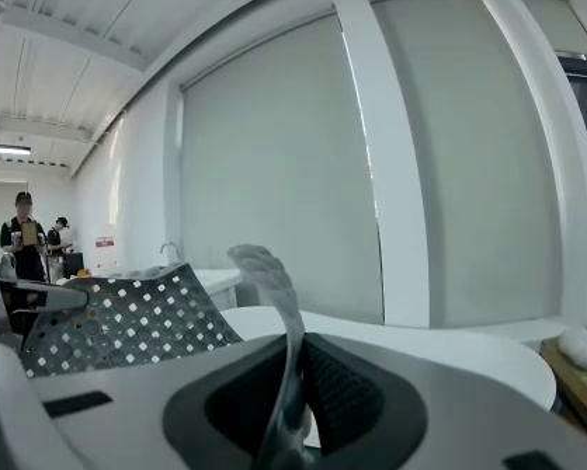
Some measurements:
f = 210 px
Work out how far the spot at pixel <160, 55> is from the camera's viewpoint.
141 cm
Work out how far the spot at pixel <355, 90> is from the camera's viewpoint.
104 cm
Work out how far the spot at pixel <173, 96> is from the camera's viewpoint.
166 cm
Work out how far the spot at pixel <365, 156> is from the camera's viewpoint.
107 cm
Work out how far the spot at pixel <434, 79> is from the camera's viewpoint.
87 cm
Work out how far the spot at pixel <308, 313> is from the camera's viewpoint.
108 cm
